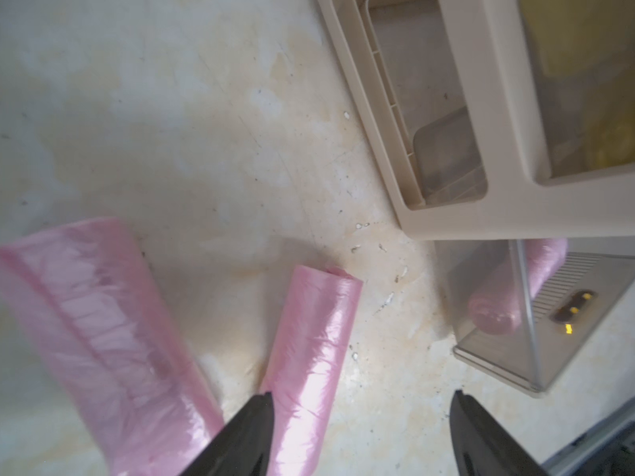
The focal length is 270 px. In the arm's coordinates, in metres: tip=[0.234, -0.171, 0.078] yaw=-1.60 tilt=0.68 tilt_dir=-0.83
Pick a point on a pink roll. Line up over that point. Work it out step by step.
Pink roll: pixel (71, 278)
Going straight down, the gripper lands at: (312, 362)
Offset right in the image ≈ -0.083 m
Offset up in the image ≈ 0.044 m
Image right, in the arm's axes = (cos(yaw), sin(yaw)) = (cos(-1.60), sin(-1.60)) = (-0.029, -1.000)
Image up, in the arm's axes = (-sin(yaw), cos(yaw)) = (1.000, -0.029)
Move = offset right · image right + offset up · image up = -0.083 · (-0.029, -1.000) + 0.044 · (1.000, -0.029) = (0.046, 0.082) m
New position = tip + move = (0.234, -0.171) + (0.046, 0.082) = (0.280, -0.089) m
Length of the move = √(0.046² + 0.082²) = 0.094 m
Lined up before the move (within 0.02 m)? 0.094 ≥ 0.02, so no
